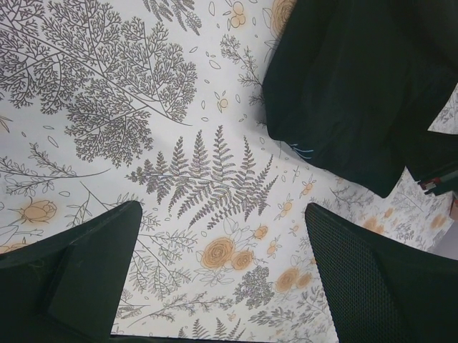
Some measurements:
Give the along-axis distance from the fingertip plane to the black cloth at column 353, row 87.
0.145 m
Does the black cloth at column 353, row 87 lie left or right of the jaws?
Right
